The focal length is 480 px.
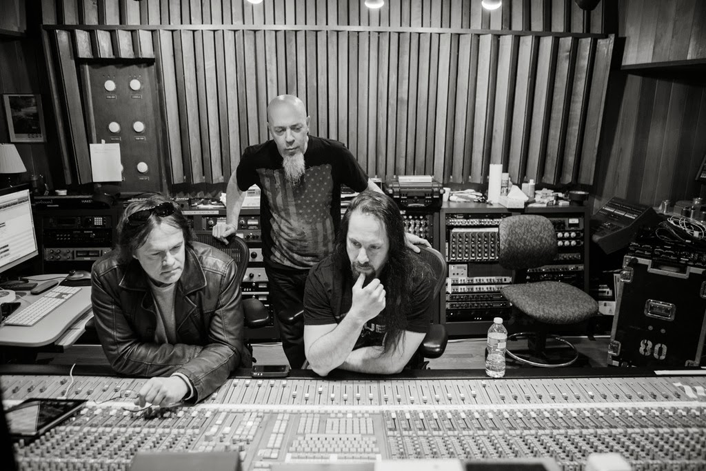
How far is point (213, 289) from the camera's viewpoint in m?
1.88

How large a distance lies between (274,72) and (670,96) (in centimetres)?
326

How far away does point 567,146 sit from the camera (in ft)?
14.1

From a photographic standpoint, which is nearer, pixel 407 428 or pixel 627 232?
pixel 407 428

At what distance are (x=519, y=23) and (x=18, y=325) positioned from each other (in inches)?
167

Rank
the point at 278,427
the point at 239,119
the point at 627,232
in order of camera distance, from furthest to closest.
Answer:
the point at 239,119, the point at 627,232, the point at 278,427

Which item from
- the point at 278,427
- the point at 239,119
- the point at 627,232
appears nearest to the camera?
the point at 278,427

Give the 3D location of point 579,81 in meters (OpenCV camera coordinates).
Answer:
(1.97, -1.34, 4.17)

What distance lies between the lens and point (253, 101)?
13.4ft

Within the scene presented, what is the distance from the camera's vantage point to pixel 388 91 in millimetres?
4156

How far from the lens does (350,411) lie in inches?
56.6

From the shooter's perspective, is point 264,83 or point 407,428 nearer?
point 407,428

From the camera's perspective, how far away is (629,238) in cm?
355

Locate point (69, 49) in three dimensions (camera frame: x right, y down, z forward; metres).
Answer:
(-2.30, -1.50, 3.89)

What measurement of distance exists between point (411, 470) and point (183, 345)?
1.21 metres

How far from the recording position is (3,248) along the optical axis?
2738mm

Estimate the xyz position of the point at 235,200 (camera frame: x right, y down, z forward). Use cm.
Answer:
(-73, -22, 297)

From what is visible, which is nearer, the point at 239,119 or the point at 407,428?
the point at 407,428

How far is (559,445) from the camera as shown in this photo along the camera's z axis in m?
1.27

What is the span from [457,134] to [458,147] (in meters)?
0.12

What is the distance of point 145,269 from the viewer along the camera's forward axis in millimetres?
1814

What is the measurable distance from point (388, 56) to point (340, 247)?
264cm

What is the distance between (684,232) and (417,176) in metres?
1.96
